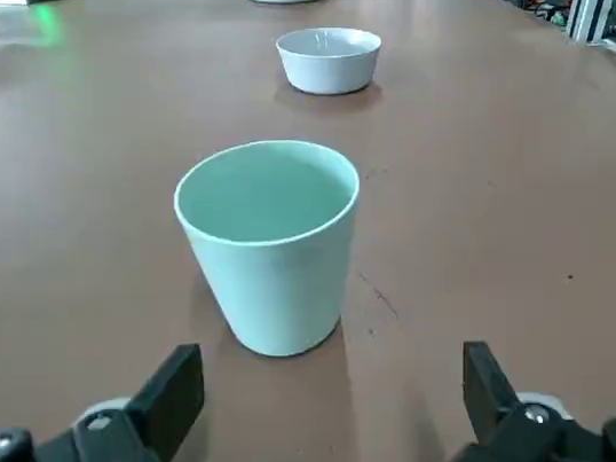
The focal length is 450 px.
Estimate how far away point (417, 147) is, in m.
0.390
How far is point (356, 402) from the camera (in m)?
0.193
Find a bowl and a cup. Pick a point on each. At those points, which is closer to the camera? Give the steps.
Bowl: at (328, 62), depth ≈ 45.4 cm
Cup: at (263, 209), depth ≈ 23.2 cm
Depths: 23.2 < 45.4
Answer: cup
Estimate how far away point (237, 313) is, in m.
0.192
